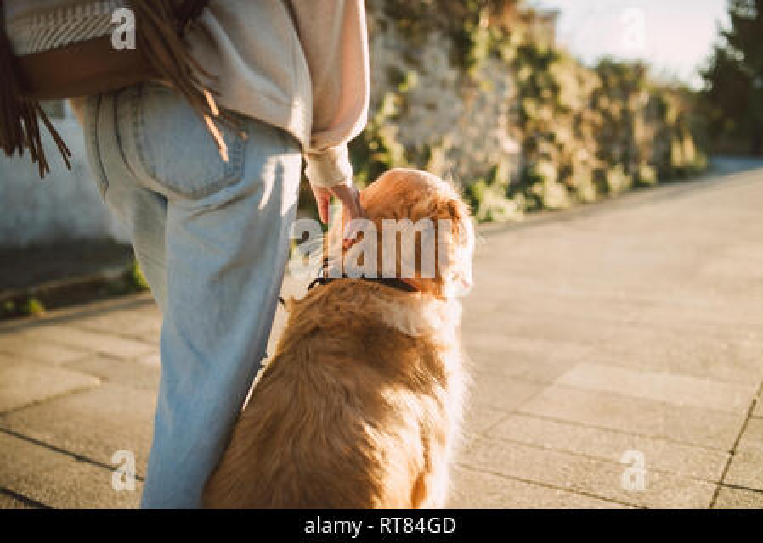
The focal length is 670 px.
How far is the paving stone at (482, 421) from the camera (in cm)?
324.6
